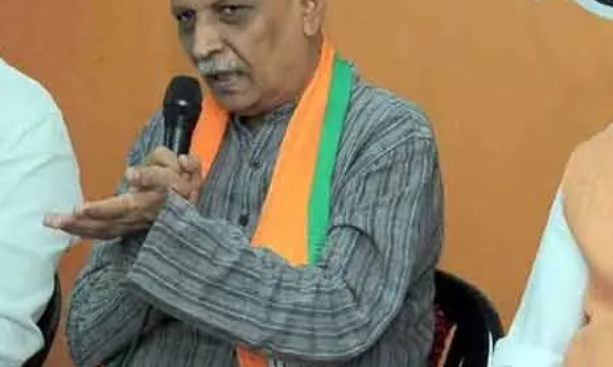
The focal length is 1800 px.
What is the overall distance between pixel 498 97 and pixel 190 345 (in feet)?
3.19

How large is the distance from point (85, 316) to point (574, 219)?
858 millimetres

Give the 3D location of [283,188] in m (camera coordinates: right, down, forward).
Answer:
(-0.04, 0.01, 2.98)

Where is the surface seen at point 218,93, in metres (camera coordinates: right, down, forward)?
(-0.15, -0.15, 3.05)

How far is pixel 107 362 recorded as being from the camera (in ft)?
10.3

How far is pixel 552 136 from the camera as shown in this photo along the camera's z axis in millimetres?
3621

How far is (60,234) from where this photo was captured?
3.40 m

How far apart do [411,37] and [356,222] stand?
3.21 ft

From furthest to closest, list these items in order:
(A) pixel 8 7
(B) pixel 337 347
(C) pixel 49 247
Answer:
(A) pixel 8 7
(C) pixel 49 247
(B) pixel 337 347

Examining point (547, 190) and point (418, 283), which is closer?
point (418, 283)

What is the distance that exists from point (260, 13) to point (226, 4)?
6 cm

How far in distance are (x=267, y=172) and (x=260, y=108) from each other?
113mm

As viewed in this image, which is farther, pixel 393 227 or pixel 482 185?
pixel 482 185

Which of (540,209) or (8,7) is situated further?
(8,7)

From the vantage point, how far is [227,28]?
2.99m

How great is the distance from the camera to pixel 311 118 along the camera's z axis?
3038mm

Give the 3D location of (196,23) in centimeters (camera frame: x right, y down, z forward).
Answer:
(-18, -27, 302)

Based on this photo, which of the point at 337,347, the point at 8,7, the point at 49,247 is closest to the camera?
the point at 337,347

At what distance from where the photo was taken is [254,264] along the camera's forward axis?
2.78 metres

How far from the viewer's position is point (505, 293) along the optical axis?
3719 mm

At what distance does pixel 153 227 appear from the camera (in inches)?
109

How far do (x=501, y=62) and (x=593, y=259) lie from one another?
3.16 feet

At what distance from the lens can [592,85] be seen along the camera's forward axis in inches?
140
